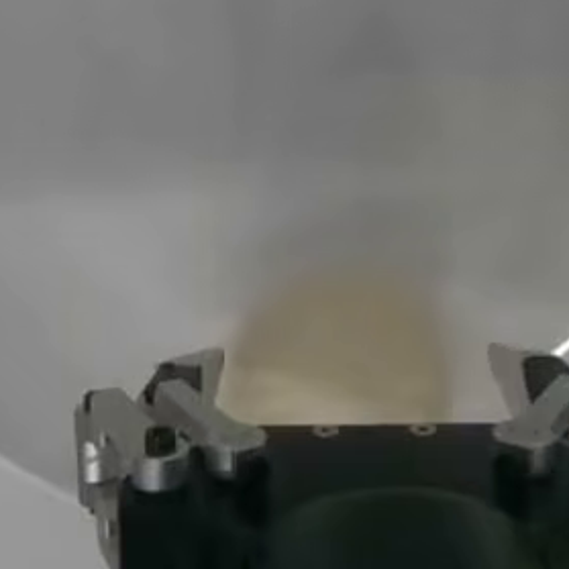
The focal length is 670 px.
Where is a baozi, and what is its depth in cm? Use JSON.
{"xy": [347, 331], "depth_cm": 26.1}
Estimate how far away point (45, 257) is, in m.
0.242
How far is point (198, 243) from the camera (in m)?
0.251
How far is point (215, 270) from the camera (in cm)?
25.3
